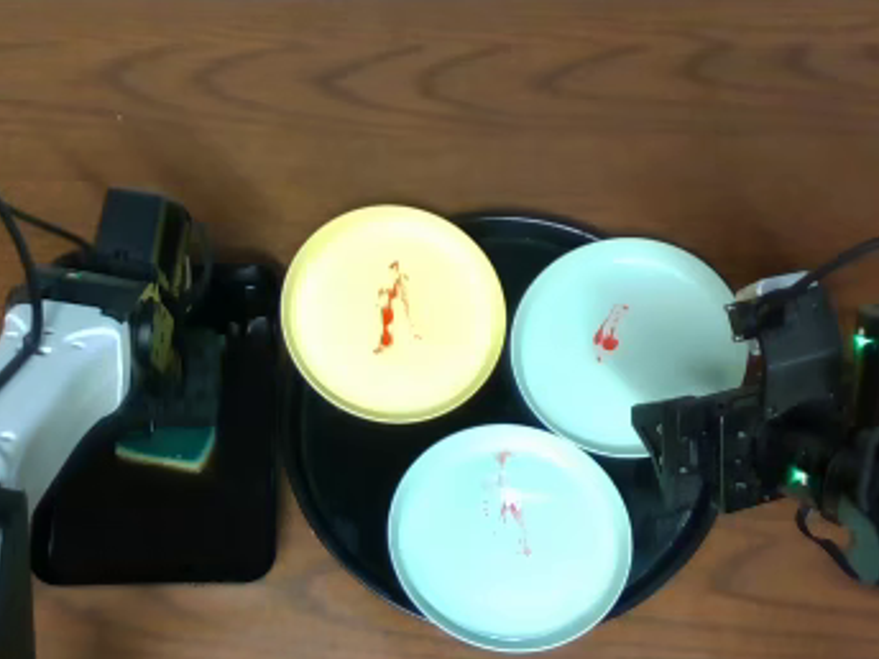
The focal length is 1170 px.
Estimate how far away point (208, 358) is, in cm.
83.2
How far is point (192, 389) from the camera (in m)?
0.829
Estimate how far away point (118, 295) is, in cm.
65.2
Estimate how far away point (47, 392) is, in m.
0.557
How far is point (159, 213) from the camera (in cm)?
72.2
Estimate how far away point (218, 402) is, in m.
0.826
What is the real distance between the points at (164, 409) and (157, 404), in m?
0.024
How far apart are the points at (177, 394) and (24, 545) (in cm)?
34.2
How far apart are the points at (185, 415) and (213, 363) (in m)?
0.041
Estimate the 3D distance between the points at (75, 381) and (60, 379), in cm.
1.4
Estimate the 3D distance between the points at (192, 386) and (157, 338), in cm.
15.5
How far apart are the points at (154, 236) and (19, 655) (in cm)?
30.7
